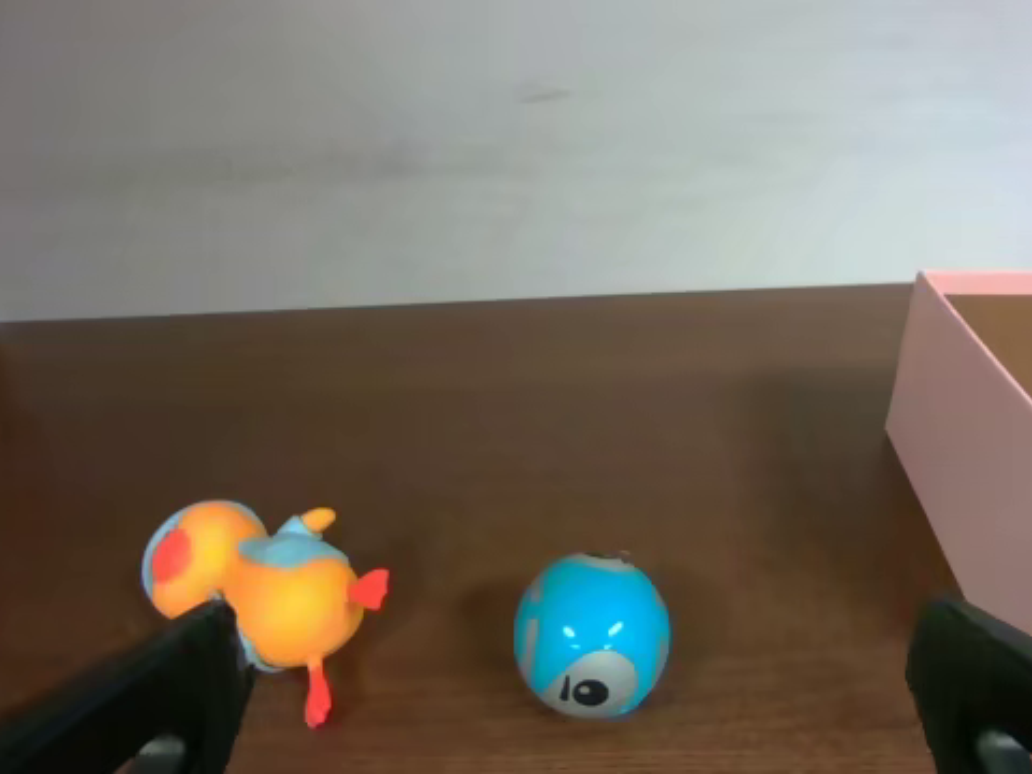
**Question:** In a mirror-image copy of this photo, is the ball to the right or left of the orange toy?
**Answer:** left

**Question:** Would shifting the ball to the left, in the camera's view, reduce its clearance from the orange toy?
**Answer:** yes

